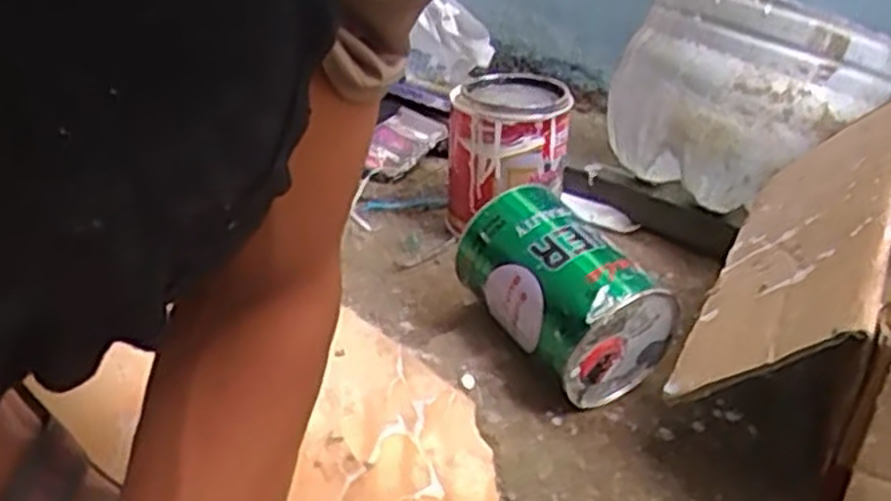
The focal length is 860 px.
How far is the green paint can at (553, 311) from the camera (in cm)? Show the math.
Edge pixels: (479, 208), (647, 376)
Physical size ≈ 17.4 cm
Size in the image = √((647 − 479)² + (376 − 208)²) = 238 px
Depth = focal length × physical size / size in the image = 860 × 17.4 / 238 = 62.9 cm
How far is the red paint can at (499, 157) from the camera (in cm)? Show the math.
Edge pixels: (460, 84), (460, 234)
Physical size ≈ 13.5 cm
Size in the image = 234 − 84 = 150 px
Depth = focal length × physical size / size in the image = 860 × 13.5 / 150 = 77.4 cm
